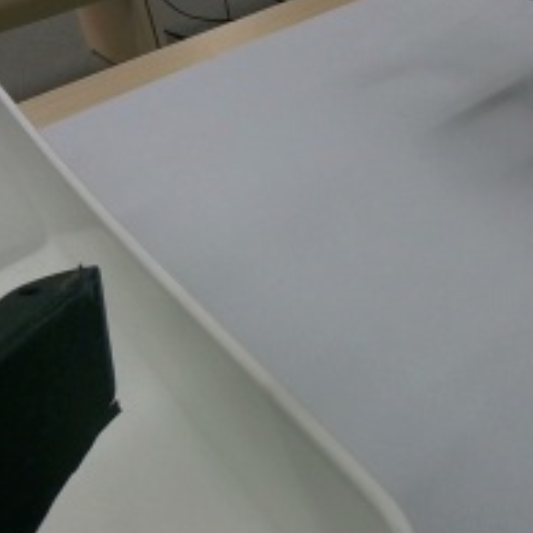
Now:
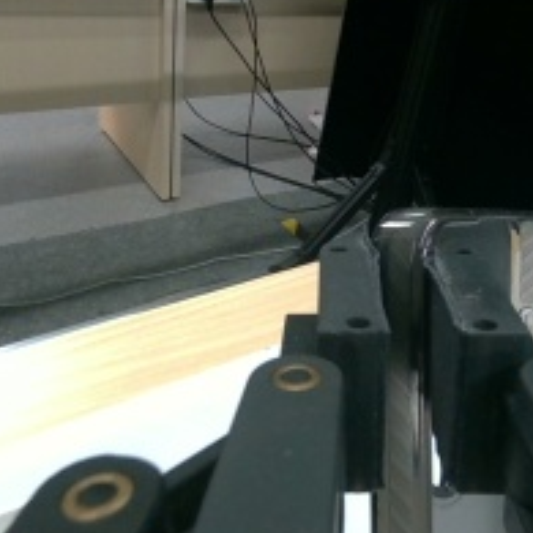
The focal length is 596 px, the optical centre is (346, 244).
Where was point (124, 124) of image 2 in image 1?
[107, 32]
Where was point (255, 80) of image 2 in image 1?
out of view
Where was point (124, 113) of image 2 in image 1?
[102, 16]
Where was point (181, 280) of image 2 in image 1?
hidden
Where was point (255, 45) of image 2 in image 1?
out of view
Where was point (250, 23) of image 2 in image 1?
out of view
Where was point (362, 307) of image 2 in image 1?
on the gripper
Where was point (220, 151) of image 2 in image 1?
hidden
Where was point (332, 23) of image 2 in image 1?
out of view
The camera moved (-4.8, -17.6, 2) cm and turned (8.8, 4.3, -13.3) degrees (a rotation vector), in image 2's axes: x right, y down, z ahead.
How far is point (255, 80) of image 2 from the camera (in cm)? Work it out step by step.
Same point in image 1: out of view, so can't triangulate
Estimated depth ≈ 174.0 cm
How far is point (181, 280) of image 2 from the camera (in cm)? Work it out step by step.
Same point in image 1: hidden, so can't triangulate
Estimated depth ≈ 154.1 cm
